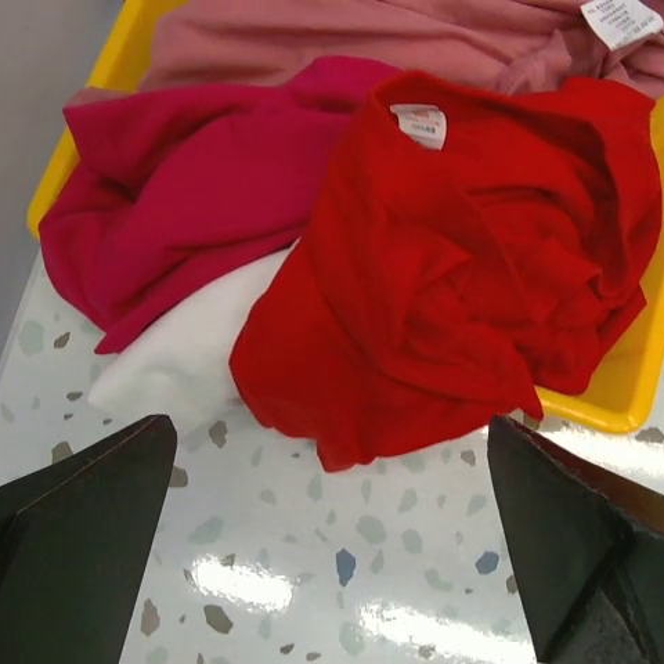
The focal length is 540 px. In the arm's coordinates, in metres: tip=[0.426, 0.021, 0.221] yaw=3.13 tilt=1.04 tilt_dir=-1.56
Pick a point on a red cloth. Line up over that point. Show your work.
Red cloth: at (462, 275)
Going straight down, the gripper lands at: (345, 434)
Offset right in the image ≈ 0.053 m
Offset up in the image ≈ 0.069 m
Image right, in the arm's axes = (cos(yaw), sin(yaw)) = (cos(3.13), sin(3.13)) = (-1.000, 0.012)
Image up, in the arm's axes = (-sin(yaw), cos(yaw)) = (-0.012, -1.000)
Move = offset right × image right + offset up × image up = 0.053 × (-1.000, 0.012) + 0.069 × (-0.012, -1.000) = (-0.054, -0.068) m
Target = tip + move = (0.426, 0.021) + (-0.054, -0.068) = (0.372, -0.047) m
Length of the move = √((-0.054)² + (-0.068)²) = 0.087 m
Lined up already (within 0.02 m)? 0.087 ≥ 0.02, so no
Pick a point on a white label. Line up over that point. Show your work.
White label: at (422, 121)
Going straight down, the gripper lands at: (345, 434)
Offset right in the image ≈ 0.035 m
Offset up in the image ≈ 0.139 m
Image right, in the arm's axes = (cos(yaw), sin(yaw)) = (cos(3.13), sin(3.13)) = (-1.000, 0.012)
Image up, in the arm's axes = (-sin(yaw), cos(yaw)) = (-0.012, -1.000)
Move = offset right × image right + offset up × image up = 0.035 × (-1.000, 0.012) + 0.139 × (-0.012, -1.000) = (-0.037, -0.139) m
Target = tip + move = (0.426, 0.021) + (-0.037, -0.139) = (0.389, -0.118) m
Length of the move = √((-0.037)² + (-0.139)²) = 0.144 m
Lined up already (within 0.02 m)? 0.144 ≥ 0.02, so no
